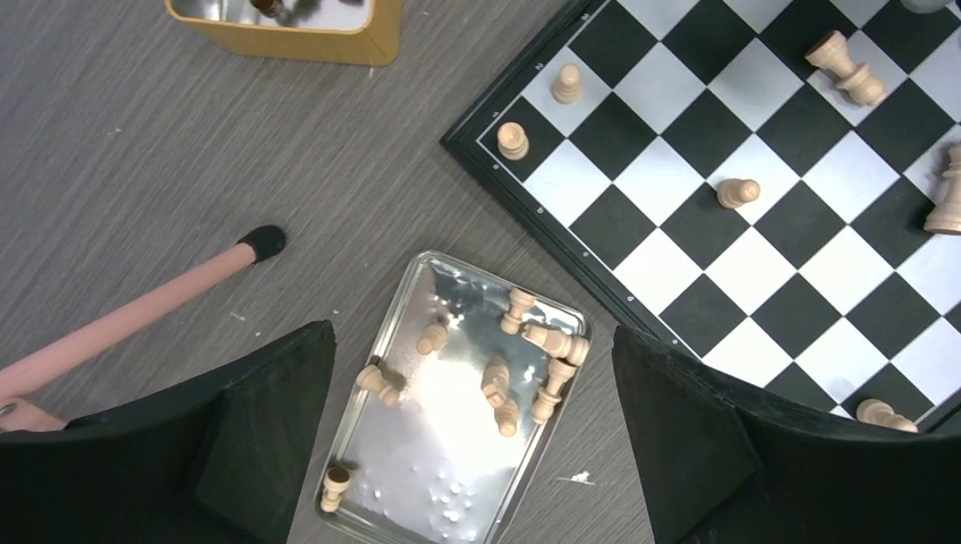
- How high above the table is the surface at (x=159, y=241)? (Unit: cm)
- ~0 cm
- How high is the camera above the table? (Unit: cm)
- ~30 cm
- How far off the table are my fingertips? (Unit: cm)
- ~16 cm
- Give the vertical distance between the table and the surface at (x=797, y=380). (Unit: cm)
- ~2 cm
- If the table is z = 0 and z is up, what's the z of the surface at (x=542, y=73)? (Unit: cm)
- ~2 cm
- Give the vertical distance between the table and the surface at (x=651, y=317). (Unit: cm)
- ~2 cm
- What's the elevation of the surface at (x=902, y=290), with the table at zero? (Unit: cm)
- ~2 cm
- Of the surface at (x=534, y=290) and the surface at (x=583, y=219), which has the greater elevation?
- the surface at (x=583, y=219)
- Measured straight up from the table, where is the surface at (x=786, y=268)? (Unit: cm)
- ~2 cm
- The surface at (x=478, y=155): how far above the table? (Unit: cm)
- ~2 cm
